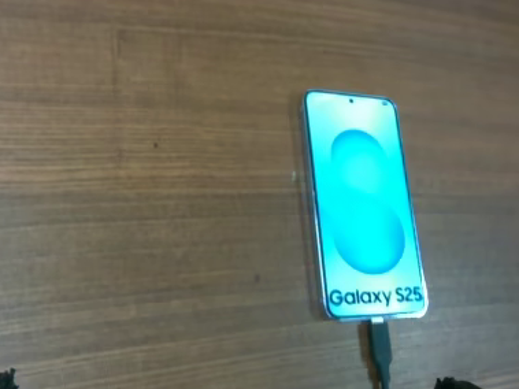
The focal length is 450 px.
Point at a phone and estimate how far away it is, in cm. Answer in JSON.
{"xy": [374, 288], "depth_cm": 26.6}
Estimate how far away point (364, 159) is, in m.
0.285
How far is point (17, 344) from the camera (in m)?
0.208
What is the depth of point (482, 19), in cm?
36.9
